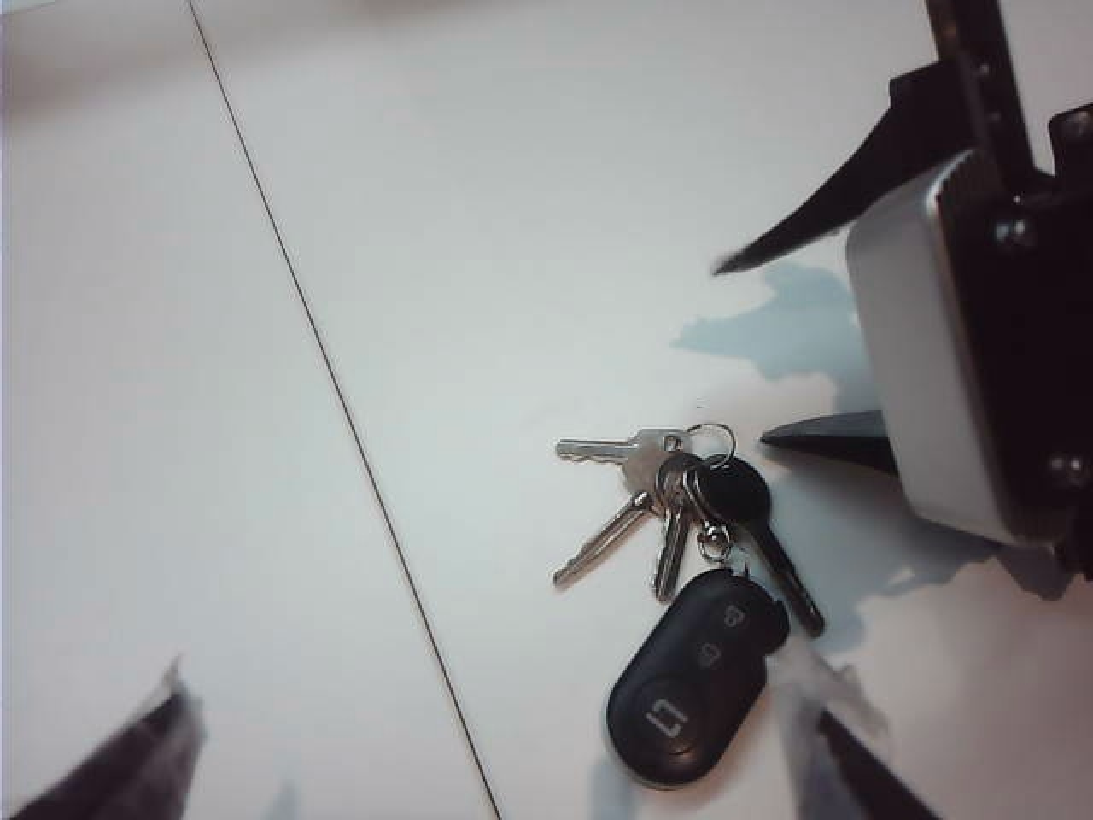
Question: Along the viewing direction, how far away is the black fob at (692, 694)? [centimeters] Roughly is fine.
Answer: Its depth is about 22 centimeters.

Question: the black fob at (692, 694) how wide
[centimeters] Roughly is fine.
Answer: Probably around 4 centimeters.

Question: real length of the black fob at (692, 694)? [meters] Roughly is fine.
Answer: Estimated 0.07 meters.

